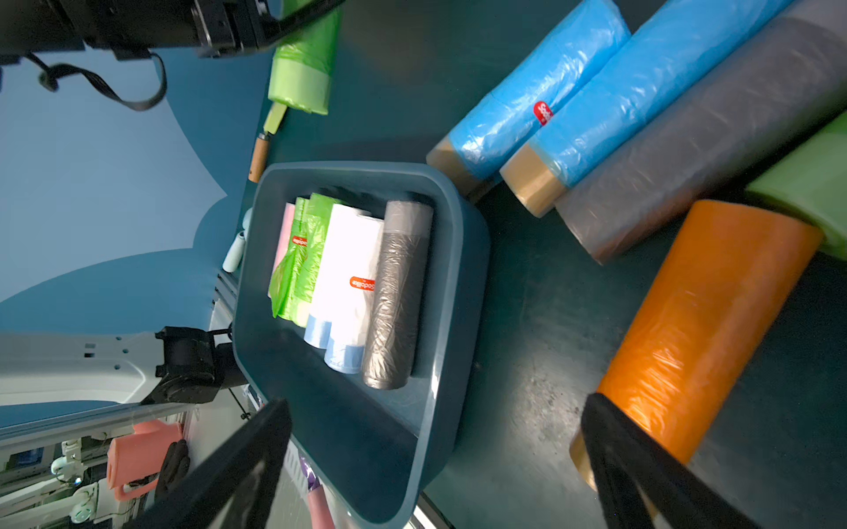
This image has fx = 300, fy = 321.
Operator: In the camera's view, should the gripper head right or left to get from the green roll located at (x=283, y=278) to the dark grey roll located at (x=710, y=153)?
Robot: right
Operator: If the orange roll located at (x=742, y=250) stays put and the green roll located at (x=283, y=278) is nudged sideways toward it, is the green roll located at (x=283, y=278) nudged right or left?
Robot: right
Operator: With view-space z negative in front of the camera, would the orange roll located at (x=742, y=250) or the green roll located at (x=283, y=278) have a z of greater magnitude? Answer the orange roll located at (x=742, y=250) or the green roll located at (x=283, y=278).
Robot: the green roll
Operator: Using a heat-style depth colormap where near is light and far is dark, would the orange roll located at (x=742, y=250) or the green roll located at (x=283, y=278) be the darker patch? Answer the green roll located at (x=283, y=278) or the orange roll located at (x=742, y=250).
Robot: the green roll
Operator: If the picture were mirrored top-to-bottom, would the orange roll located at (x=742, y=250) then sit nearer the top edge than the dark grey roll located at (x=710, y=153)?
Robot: yes
